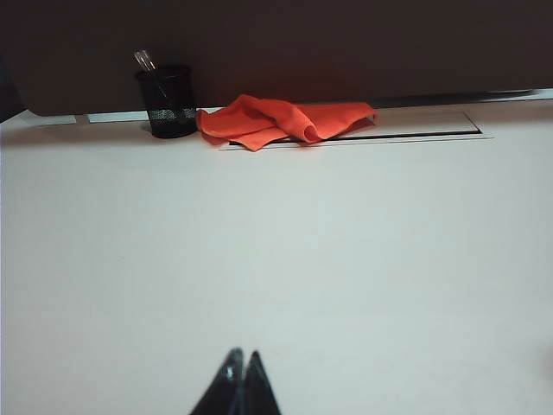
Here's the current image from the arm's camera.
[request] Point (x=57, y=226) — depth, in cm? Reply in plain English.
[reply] Relative to the camera, point (x=57, y=226) sits at a depth of 44.5 cm.
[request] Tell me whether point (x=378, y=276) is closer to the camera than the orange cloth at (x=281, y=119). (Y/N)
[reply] Y.
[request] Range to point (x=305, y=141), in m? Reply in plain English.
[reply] The estimated depth of point (x=305, y=141) from the camera is 0.593 m.
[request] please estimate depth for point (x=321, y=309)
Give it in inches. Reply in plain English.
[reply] The estimated depth of point (x=321, y=309) from the camera is 12.0 in.
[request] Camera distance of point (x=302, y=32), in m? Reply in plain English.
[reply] The camera sees point (x=302, y=32) at a depth of 0.620 m.
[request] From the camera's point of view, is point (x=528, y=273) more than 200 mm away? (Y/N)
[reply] Y.
